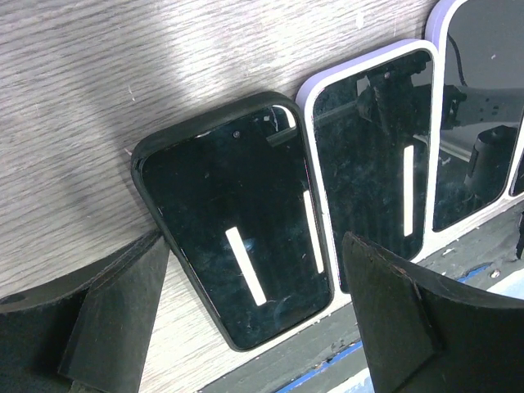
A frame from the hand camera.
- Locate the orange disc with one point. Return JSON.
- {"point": null}
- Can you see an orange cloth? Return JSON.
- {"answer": false}
- Give a pixel on the worktop, and its distance along the optical axis in centimetres. Return JSON.
- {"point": [74, 99], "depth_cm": 11.1}
